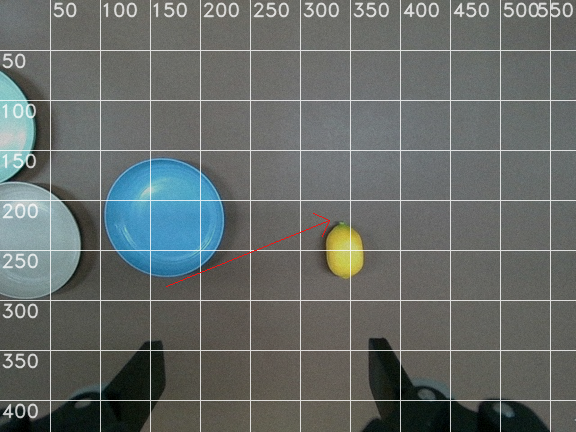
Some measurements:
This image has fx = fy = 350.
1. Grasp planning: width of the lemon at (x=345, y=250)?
2.4 inches
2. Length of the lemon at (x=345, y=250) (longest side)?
3.5 inches
